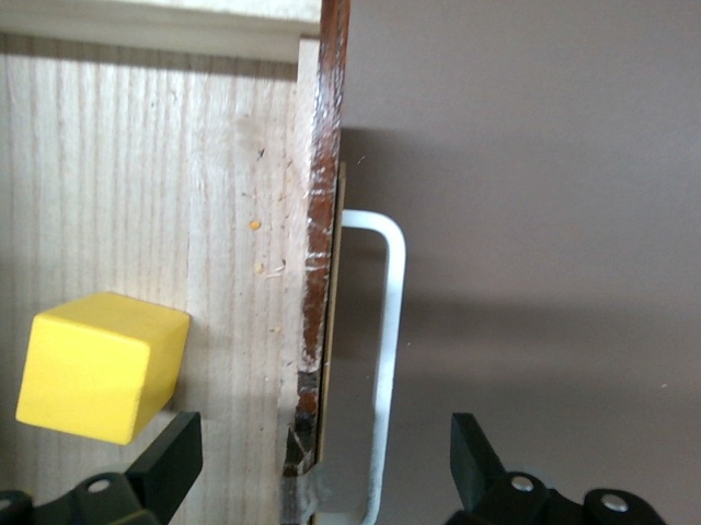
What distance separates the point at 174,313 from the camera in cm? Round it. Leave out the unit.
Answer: 22
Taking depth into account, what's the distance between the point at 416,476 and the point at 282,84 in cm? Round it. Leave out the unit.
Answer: 32
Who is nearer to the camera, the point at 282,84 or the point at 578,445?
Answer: point at 282,84
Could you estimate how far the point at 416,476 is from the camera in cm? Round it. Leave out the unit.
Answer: 36
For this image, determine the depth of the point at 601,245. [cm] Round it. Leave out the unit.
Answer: 33
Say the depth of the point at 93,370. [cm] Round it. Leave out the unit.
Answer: 18
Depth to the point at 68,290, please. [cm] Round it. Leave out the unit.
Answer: 23
